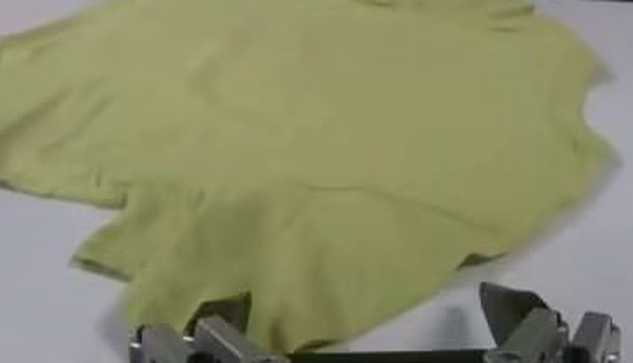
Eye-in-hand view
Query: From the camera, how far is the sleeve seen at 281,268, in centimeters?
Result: 26.4 cm
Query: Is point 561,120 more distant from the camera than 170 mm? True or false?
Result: true
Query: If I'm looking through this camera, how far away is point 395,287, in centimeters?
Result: 25.7 cm
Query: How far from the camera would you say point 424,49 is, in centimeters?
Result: 50.3 cm
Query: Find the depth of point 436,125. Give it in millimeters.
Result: 385 mm
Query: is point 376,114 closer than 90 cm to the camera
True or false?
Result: true
